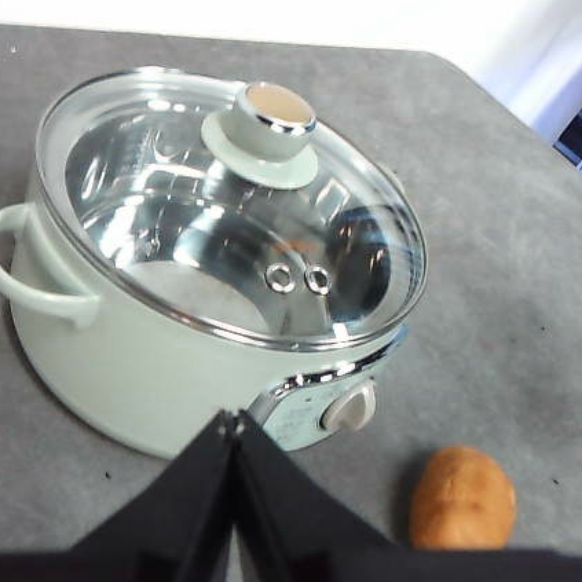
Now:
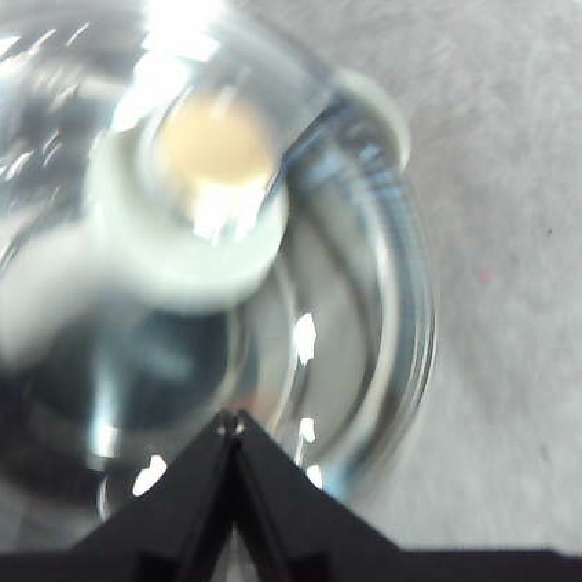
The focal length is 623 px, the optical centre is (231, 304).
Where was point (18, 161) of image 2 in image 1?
[147, 171]
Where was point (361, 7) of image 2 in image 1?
hidden
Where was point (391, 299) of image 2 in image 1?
[394, 257]
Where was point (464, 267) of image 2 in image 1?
[469, 338]
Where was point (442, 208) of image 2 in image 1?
[447, 297]
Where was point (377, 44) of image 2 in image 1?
hidden
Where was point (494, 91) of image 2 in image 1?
[485, 234]
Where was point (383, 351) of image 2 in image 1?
[389, 281]
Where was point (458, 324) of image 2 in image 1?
[467, 374]
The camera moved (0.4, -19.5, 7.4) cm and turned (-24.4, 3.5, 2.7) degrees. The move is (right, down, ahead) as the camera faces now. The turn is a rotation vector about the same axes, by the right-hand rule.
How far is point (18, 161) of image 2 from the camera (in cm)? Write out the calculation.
Same point in image 1: (147, 171)
Lens distortion: small
Without the rotation = (147, 171) rotated by (24.4, -3.5, -2.7) degrees = (70, -153)
Shift in y = -153 − 161 = -314 px
Pixels from centre = -153 − 304 = -457 px
Depth = (focal length × move down − pixels from centre × move ahead) ÷ shift = (623 × (-19.5) − (-457) × 7.4) ÷ (-314) = (-12148.5 − (-3381.8)) ÷ (-314) = -8766.7 ÷ (-314) = 27.9 cm
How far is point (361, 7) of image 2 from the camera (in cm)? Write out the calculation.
Same point in image 1: hidden, so can't triangulate
Depth ≈ 53.5 cm
